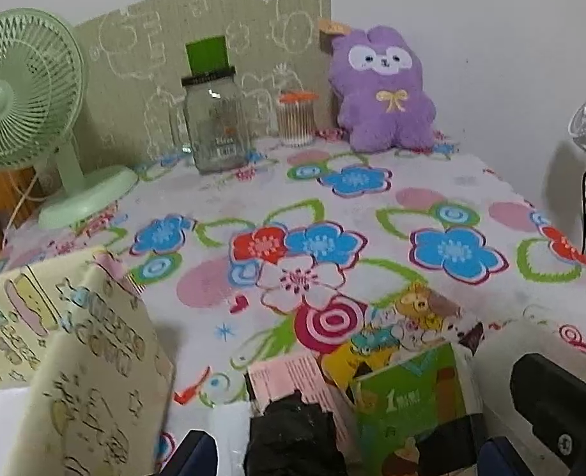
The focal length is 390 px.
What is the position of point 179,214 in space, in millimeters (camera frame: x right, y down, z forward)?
(-129, -31, 438)

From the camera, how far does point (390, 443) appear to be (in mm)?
130

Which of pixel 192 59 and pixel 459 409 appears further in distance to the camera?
pixel 192 59

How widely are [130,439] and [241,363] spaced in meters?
0.091

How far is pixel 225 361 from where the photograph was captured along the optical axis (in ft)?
0.781

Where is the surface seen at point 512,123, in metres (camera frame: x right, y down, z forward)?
(0.407, -0.245, 0.657)

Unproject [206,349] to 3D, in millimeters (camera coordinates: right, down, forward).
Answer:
(-59, 71, 250)

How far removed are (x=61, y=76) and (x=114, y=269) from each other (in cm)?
34.8

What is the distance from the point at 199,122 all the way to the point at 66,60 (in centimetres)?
20.1

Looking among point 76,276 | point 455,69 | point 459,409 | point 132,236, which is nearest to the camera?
point 459,409

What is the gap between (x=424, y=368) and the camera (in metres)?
0.134

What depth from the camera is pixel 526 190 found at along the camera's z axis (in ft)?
2.395

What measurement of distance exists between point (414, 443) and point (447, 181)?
359 mm

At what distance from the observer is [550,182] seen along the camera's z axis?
71.9 cm

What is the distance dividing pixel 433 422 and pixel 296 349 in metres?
0.125

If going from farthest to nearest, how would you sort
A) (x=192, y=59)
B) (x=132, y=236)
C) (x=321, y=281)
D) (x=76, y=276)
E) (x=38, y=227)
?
(x=38, y=227)
(x=192, y=59)
(x=132, y=236)
(x=321, y=281)
(x=76, y=276)

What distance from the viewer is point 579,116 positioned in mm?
543

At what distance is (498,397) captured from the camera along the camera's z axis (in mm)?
128

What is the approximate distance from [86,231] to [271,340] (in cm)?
34.4

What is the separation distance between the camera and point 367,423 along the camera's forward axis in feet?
0.462

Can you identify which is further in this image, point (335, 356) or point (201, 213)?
point (201, 213)

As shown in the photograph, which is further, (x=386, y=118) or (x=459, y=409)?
(x=386, y=118)

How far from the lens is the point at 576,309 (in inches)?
8.99
